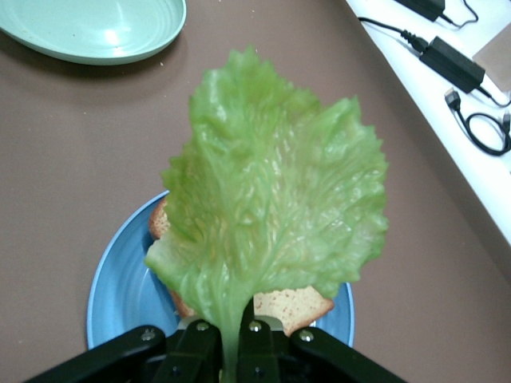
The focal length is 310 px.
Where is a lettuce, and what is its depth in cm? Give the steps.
Location: (271, 207)
Endpoints: (158, 276), (360, 112)
Size in pixels = sqrt((360 - 158)**2 + (276 - 112)**2) = 260 px
Physical size ~ 11.1 cm
Depth = focal length * physical size / size in pixels = 310 * 11.1 / 260 = 13.2 cm
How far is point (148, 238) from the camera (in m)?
0.234
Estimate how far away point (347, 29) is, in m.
0.502
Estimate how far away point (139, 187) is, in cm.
27.1
